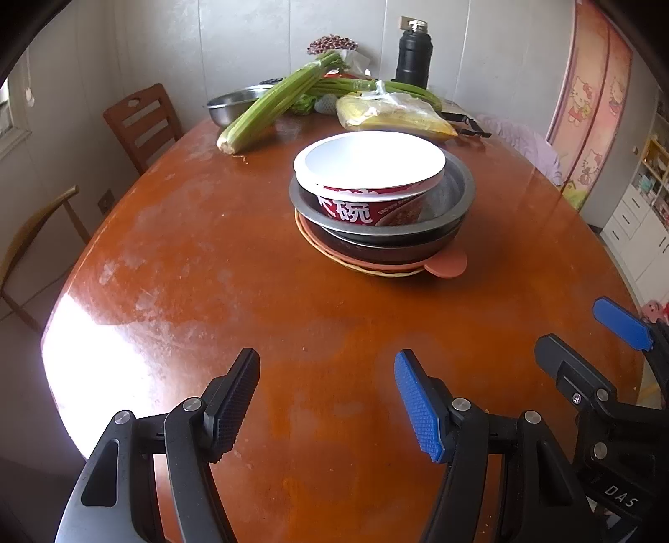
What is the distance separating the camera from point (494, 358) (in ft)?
0.532

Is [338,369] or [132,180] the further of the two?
[132,180]

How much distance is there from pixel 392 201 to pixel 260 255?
126 millimetres

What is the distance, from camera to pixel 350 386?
0.502ft

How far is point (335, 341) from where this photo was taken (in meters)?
0.172

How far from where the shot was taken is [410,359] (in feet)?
0.348

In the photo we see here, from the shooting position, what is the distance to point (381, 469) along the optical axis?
12.0 cm

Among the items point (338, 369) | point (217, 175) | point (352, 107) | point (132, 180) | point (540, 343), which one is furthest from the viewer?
point (132, 180)

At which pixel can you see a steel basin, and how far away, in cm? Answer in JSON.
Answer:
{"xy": [234, 105], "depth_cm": 37.2}

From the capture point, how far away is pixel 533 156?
0.895m

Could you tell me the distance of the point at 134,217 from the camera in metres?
0.261

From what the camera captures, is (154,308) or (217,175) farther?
(217,175)

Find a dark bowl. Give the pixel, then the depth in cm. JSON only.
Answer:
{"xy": [389, 251], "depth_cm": 16.3}

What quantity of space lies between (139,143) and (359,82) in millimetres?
943

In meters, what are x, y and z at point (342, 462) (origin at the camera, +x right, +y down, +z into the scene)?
(0.007, 0.102, 0.124)

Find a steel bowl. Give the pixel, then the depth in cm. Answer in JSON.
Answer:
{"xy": [454, 190], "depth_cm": 17.1}

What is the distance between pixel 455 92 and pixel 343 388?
4.536 ft

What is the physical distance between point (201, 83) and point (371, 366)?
1311 mm

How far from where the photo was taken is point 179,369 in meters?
0.153

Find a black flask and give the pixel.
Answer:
[413, 57]

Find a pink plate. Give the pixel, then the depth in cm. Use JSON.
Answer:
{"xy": [448, 264], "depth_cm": 17.4}

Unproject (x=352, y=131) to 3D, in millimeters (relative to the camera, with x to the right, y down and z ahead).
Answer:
(41, -280, 408)

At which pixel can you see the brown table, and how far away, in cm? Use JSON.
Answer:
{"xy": [209, 293], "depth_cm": 19.3}
